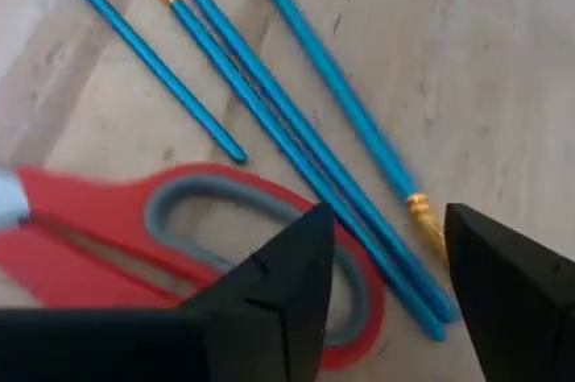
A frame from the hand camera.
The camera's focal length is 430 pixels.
- With depth held fixed, what translation aligns the gripper with the red-handled scissors near (25,202) in inches? Use signs: + is right and up.
= -3.5, 0.2
- What distance is the red-handled scissors near (25,202) from the camera at in inches?
= 4.1
